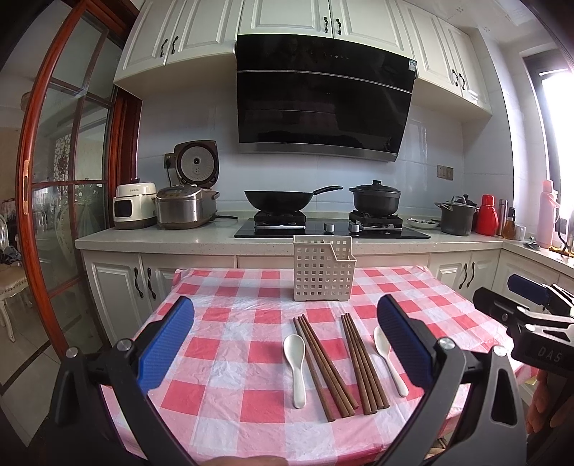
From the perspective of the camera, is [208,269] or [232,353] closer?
[232,353]

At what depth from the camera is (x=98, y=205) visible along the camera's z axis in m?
1.044

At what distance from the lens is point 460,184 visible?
127.9 cm

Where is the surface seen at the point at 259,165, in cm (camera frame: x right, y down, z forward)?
(-14.9, -39.7, 120.4)

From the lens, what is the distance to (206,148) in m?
1.039

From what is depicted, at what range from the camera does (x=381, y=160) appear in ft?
3.775

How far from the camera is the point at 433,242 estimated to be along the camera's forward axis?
28.85 inches

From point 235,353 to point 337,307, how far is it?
257mm

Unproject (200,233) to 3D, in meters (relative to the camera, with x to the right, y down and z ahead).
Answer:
(-0.330, -0.010, 0.813)

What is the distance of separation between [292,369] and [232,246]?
469mm

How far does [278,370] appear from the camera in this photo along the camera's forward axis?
0.296 meters

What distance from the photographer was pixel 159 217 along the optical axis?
86.7 centimetres

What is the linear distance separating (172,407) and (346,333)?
324 millimetres

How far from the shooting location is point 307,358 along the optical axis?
0.319m

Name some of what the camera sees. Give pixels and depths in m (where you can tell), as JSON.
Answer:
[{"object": "kitchen counter", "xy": [179, 236], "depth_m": 0.766}, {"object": "wooden glass door", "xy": [53, 179]}, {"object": "wok", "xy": [280, 198], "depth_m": 0.862}, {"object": "white perforated utensil basket", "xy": [323, 269], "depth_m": 0.494}]

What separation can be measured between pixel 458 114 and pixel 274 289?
170.2 cm

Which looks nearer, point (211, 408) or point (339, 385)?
point (211, 408)

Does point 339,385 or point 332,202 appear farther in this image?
point 332,202
